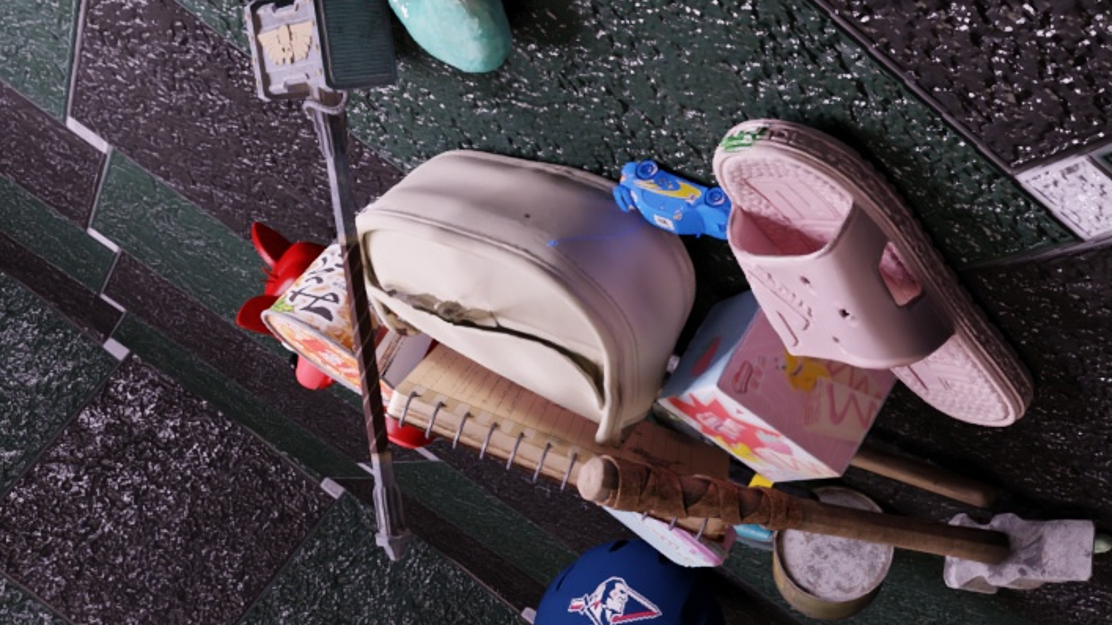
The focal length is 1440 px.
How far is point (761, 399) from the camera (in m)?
0.811
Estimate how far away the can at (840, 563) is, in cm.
110.6
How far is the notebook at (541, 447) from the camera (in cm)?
95.4
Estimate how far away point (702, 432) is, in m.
1.064
